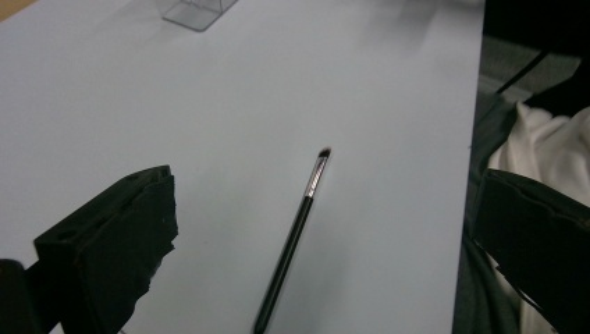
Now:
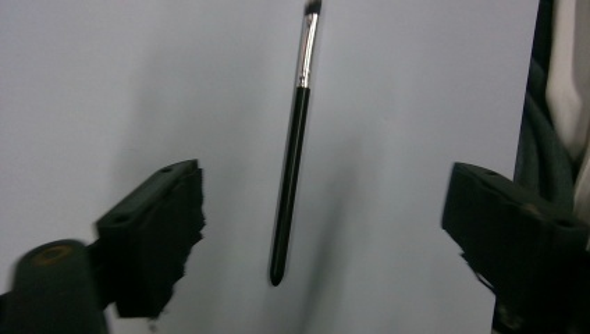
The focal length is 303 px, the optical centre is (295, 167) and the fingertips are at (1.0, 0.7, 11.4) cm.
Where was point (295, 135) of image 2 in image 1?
[297, 227]
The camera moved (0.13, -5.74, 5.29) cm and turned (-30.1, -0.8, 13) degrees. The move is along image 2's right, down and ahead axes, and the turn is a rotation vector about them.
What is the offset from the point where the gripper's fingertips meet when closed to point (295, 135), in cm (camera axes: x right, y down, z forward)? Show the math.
Same point in image 1: (297, 227)
Lens distortion: small
With the camera's turn undone = (297, 227) rotated by (30.1, 0.8, -13) degrees = (297, 62)
Shift in y = 62 − 135 = -73 px
Pixels from centre = 62 − 167 = -105 px
Depth = (focal length × move down − pixels from centre × move ahead) ÷ shift = (303 × (-5.74) − (-105) × 5.29) ÷ (-73) = (-1739.22 − (-555.45)) ÷ (-73) = -1183.77 ÷ (-73) = 16.2 cm
Right of the camera = (x − centre x) × depth ÷ focal length = (295 − 295) × 16.2 ÷ 303 = 0.0 cm
Down from the camera = (y − centre y) × depth ÷ focal length = (135 − 167) × 16.2 ÷ 303 = -1.7 cm
From the fingertips = (right, down, depth) − fingertips = (0.0, -1.7, 16.2) − (1.0, 0.7, 11.4) = (-1.0, -2.4, 4.8) cm
Between the fingers? no
